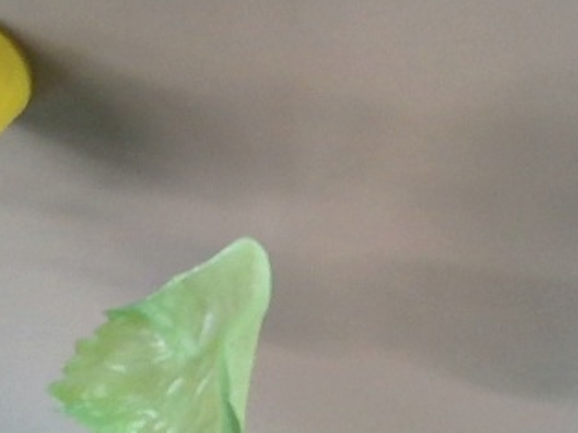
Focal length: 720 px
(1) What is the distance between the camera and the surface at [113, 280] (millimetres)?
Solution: About 361 millimetres.
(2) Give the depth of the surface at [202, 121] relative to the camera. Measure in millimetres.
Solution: The depth is 281 millimetres.
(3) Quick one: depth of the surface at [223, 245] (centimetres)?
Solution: Looks like 32.2 centimetres.
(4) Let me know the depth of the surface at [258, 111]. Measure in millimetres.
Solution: The surface at [258, 111] sits about 270 millimetres away.
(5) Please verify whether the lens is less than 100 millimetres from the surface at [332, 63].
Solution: Nope
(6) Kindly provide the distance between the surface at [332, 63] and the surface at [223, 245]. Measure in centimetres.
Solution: Looks like 10.8 centimetres.
